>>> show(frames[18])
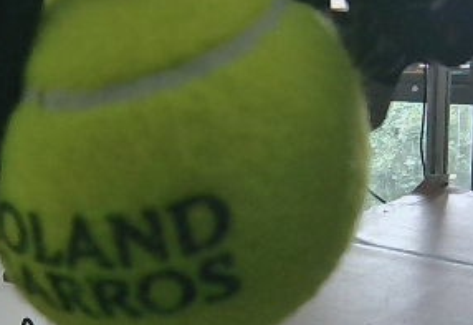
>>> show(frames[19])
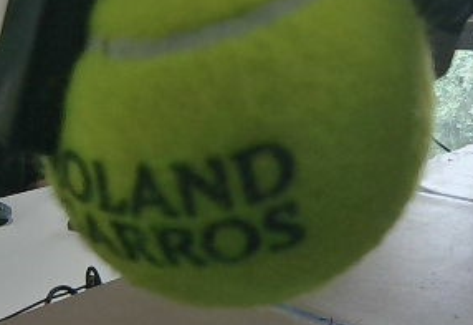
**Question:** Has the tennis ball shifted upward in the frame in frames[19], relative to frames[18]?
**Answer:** yes

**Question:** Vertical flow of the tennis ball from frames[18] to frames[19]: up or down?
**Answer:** up

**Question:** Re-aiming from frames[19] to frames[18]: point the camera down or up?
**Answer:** up

